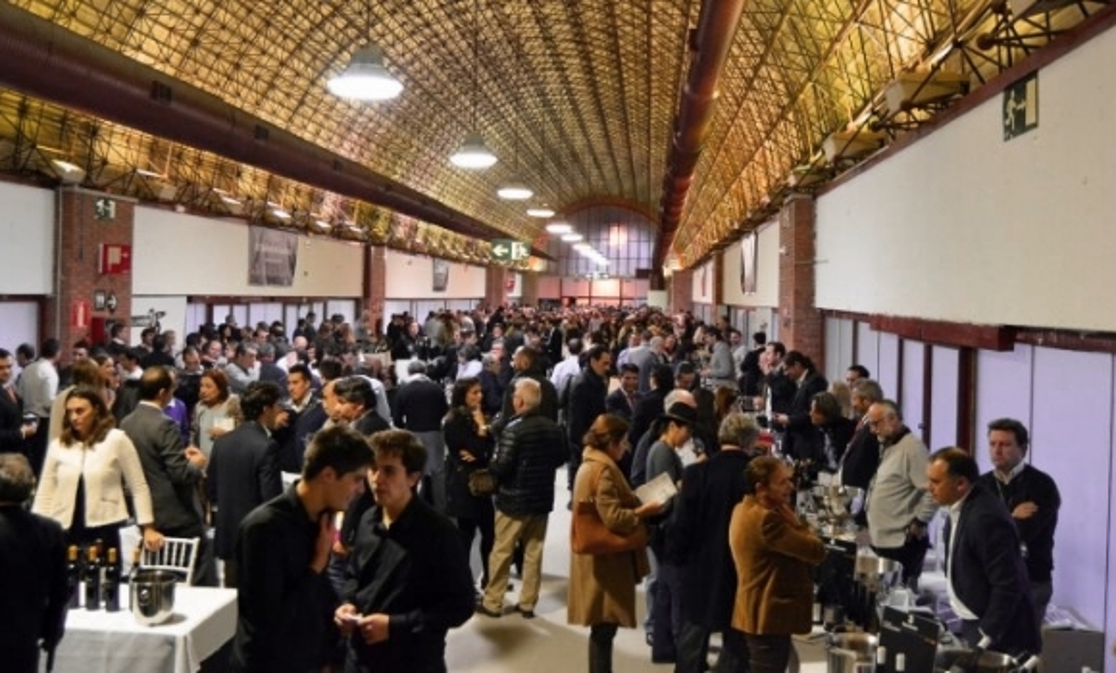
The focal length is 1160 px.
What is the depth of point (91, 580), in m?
5.66
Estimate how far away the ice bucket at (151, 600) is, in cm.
537.9
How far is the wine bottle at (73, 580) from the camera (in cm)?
577.7
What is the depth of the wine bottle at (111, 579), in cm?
564.1
